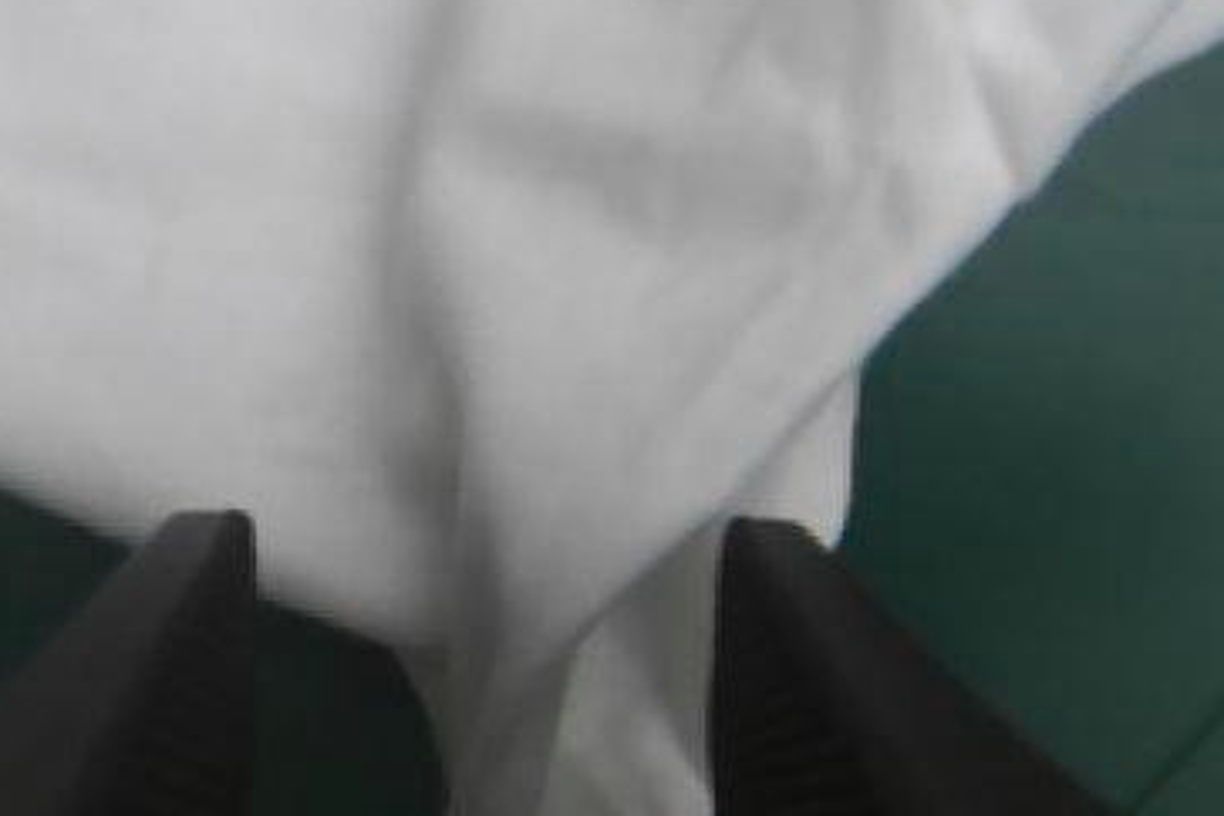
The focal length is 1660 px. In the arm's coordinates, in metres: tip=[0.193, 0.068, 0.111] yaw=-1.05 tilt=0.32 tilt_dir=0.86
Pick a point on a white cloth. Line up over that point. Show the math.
White cloth: at (352, 5)
Where the gripper would land: (503, 566)
Error right in the picture ≈ -0.015 m
Error up in the picture ≈ 0.048 m
Picture right, in the arm's axes = (cos(yaw), sin(yaw)) = (cos(-1.05), sin(-1.05)) = (0.498, -0.867)
Picture up, in the arm's axes = (-sin(yaw), cos(yaw)) = (0.867, 0.498)
Move = error right * picture right + error up * picture up = -0.015 * (0.498, -0.867) + 0.048 * (0.867, 0.498) = (0.034, 0.037) m
Goal = tip + move = (0.193, 0.068) + (0.034, 0.037) = (0.227, 0.105) m
Distance to move = sqrt(0.034^2 + 0.037^2) = 0.050 m
Lined up to begin with (within 0.02 m)? 0.050 >= 0.02, so no
